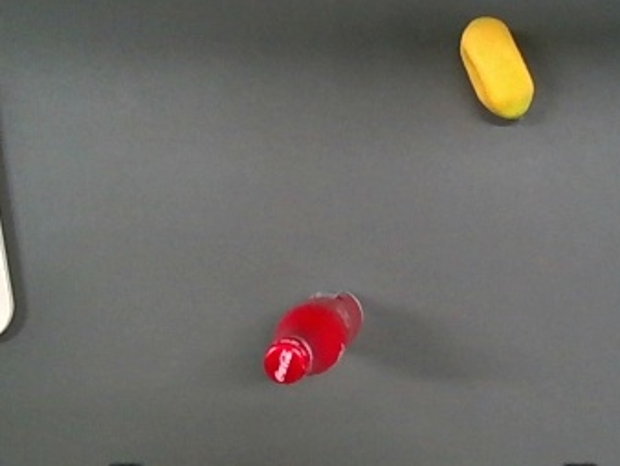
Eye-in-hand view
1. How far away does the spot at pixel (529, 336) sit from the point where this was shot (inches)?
About 24.3 inches from the camera.
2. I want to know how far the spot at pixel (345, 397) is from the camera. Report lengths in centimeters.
65.1 centimeters.
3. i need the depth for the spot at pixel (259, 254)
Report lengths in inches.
Close to 25.9 inches.
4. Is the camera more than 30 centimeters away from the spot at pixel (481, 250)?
Yes.
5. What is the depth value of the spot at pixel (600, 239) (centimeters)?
Roughly 59.9 centimeters from the viewpoint.
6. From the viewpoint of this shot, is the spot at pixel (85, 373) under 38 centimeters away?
No.
